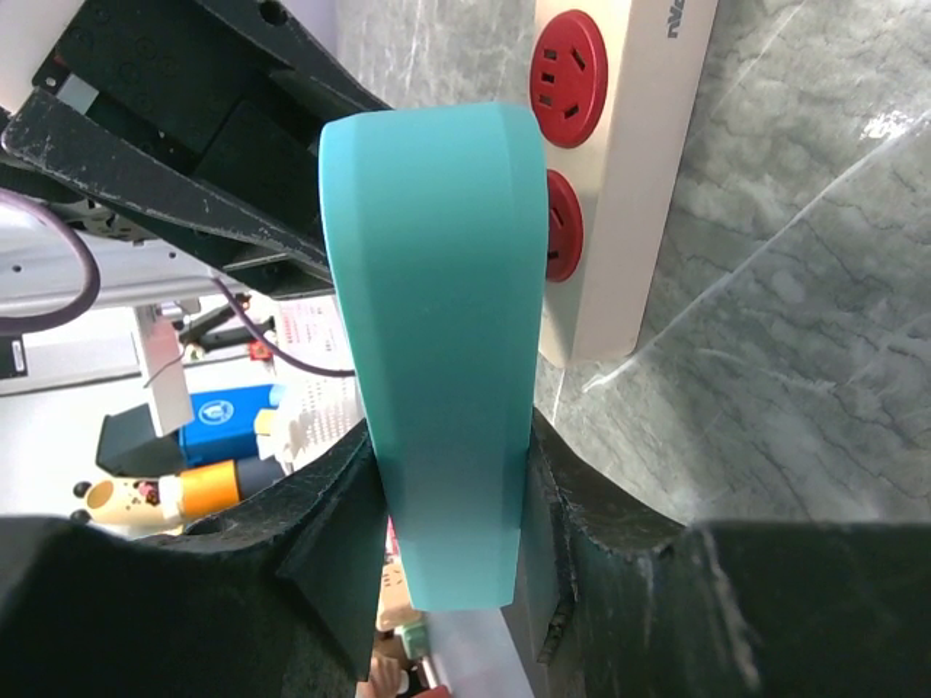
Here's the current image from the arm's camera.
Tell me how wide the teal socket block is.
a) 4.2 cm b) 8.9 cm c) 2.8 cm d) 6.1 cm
c
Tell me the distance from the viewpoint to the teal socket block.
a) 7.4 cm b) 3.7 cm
a
